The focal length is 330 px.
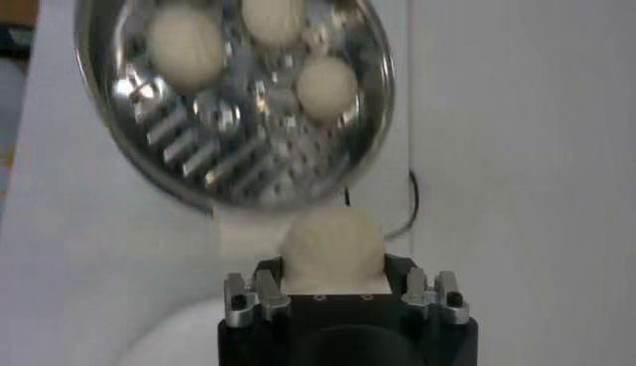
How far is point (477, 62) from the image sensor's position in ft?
1.61

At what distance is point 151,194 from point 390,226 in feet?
1.27

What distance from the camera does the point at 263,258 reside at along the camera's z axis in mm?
305

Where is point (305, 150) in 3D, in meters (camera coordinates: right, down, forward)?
(-0.017, -0.044, 0.372)

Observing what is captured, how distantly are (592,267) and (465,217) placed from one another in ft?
0.58

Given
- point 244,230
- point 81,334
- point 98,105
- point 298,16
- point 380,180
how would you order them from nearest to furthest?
point 98,105, point 244,230, point 298,16, point 81,334, point 380,180

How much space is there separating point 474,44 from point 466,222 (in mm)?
274

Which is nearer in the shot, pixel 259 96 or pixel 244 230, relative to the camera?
pixel 244 230

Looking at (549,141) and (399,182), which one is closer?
(549,141)

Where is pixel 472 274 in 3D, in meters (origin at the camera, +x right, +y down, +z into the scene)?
(0.223, 0.126, 0.478)

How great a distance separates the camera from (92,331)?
40.7cm

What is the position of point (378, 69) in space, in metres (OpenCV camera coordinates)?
(0.060, -0.126, 0.343)

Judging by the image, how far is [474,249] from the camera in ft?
1.57

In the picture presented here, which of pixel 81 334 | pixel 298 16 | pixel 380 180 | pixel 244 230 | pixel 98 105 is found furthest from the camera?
pixel 380 180

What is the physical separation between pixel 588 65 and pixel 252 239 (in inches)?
15.72

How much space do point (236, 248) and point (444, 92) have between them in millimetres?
445

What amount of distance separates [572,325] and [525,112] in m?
0.25

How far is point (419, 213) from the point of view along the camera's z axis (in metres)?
0.60

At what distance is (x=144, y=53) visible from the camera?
0.32 metres

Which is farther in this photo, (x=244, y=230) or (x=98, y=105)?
(x=244, y=230)

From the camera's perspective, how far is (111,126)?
261 mm

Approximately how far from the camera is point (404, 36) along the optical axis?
2.070 ft

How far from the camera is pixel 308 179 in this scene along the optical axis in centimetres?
36.6
